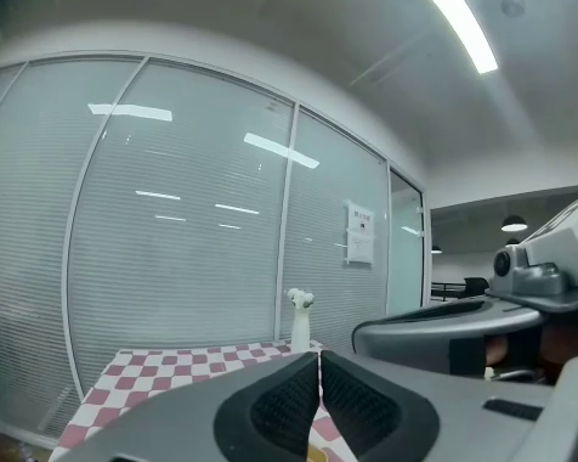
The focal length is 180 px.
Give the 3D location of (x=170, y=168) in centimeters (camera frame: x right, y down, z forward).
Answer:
(-59.6, -32.4, 85.2)

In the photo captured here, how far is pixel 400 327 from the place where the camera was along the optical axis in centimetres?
8.3

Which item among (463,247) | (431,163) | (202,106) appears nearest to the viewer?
(202,106)

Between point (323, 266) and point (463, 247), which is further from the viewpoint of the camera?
point (463, 247)

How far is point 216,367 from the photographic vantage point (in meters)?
0.59

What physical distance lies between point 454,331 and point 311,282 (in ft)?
3.58

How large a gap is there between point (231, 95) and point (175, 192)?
73.3cm

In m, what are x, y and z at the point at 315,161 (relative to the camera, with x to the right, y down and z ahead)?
(0.177, -0.501, 1.275)

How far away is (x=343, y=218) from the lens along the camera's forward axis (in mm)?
1313

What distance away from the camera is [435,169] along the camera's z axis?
2.16m

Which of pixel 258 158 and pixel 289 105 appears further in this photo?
pixel 289 105

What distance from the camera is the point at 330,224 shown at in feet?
4.11

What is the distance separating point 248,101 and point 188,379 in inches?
58.88

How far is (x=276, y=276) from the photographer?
39.72 inches

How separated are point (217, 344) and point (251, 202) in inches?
30.16

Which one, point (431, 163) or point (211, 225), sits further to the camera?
point (431, 163)

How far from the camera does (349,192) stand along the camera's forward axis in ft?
4.55

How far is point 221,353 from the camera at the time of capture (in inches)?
28.14

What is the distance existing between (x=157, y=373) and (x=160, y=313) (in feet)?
0.99

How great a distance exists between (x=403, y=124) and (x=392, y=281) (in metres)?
2.10

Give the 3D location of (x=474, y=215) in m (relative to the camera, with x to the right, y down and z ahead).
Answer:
(5.660, -0.682, 4.060)

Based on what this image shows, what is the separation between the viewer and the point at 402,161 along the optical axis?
1.93 metres

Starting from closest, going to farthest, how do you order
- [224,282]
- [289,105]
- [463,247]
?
[224,282], [289,105], [463,247]
